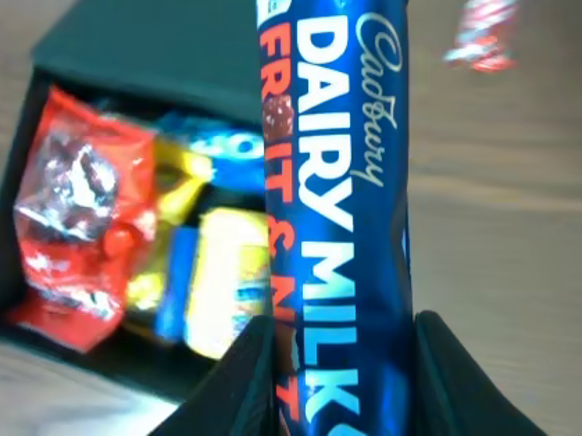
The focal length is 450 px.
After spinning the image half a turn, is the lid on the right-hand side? Yes.
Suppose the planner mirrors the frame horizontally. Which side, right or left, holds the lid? Right.
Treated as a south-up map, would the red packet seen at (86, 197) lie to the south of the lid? No.
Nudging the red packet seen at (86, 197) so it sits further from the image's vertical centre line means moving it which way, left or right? Left.
